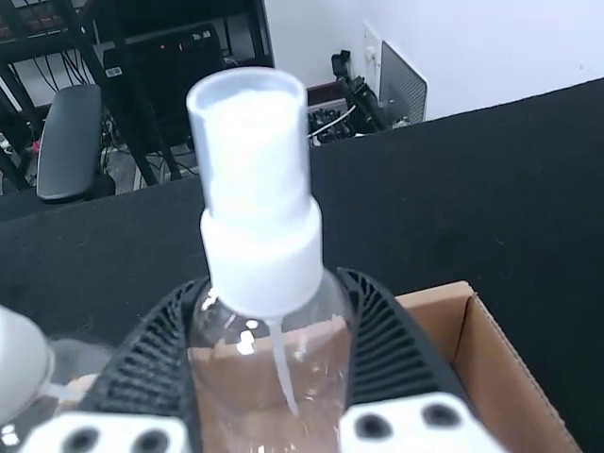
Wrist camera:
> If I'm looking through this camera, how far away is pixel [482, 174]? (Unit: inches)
around 9.9 in
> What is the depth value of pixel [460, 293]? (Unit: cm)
around 15.1 cm
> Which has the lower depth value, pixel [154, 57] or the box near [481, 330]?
the box near [481, 330]
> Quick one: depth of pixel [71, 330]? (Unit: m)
around 0.213 m
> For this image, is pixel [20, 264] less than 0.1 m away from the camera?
no
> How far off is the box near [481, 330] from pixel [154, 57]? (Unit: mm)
around 1221 mm
